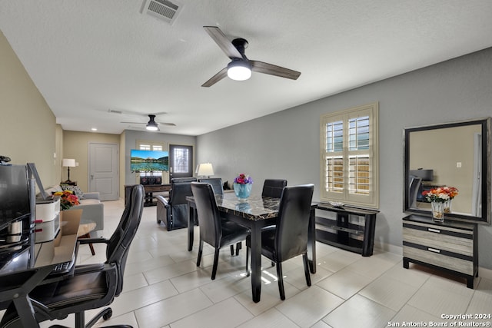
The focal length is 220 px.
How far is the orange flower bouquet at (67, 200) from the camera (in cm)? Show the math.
Opposite edges: (60, 206), (79, 198)
Physical span ≈ 25.1 cm
Span in the image = √((79 - 60)² + (206 - 198)²) = 21 px
Depth = focal length · physical span / span in the image = 220 · 25.1 / 21 = 263.0 cm
